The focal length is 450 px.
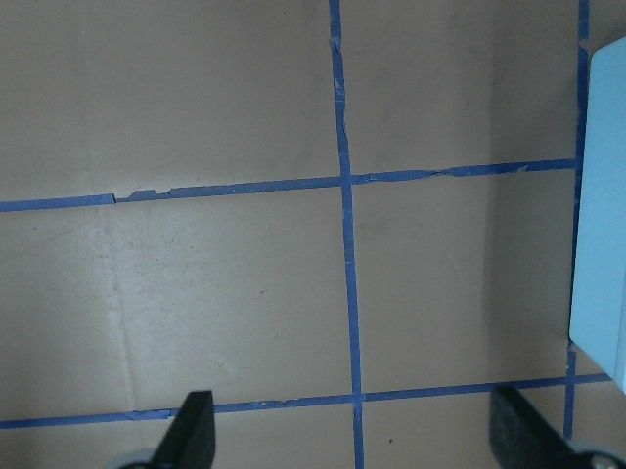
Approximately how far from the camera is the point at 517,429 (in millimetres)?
124

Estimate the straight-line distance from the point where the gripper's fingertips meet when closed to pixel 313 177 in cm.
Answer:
31.5

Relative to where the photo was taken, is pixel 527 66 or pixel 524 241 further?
pixel 524 241

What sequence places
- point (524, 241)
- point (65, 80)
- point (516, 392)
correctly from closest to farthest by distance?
point (516, 392) < point (65, 80) < point (524, 241)

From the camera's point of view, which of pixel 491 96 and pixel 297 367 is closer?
pixel 491 96

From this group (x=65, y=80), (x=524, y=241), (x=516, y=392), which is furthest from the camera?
(x=524, y=241)

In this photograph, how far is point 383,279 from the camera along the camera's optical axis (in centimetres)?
47.5

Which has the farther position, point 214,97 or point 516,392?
point 214,97

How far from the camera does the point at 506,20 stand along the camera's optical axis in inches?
16.86

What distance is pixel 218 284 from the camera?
472 millimetres

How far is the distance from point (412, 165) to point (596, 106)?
18.1 centimetres

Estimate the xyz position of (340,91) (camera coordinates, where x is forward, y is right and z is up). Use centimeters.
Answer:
(43.8, 2.5, 13.8)

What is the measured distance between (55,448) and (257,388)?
0.239 meters

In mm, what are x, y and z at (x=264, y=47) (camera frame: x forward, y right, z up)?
(428, -47, 177)

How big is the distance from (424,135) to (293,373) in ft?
0.934

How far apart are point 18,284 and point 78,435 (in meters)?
0.180

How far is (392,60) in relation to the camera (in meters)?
0.433

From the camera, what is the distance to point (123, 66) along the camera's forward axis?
429 millimetres

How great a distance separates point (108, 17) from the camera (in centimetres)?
42.0

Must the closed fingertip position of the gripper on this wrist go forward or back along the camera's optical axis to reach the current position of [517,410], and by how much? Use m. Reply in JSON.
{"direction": "back", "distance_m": 0.034}

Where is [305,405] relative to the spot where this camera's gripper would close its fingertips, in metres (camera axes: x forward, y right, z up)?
(0.341, -0.022, -0.130)

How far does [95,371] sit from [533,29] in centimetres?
56.3

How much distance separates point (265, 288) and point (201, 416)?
34.5cm

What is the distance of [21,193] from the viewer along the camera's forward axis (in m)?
0.449

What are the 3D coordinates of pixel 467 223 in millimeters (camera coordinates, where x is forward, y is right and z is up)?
(466, 155, 12)

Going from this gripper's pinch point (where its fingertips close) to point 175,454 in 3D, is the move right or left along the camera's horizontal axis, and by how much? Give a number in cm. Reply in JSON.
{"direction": "left", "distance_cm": 4.6}

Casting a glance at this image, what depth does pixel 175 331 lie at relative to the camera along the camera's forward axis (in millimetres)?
482
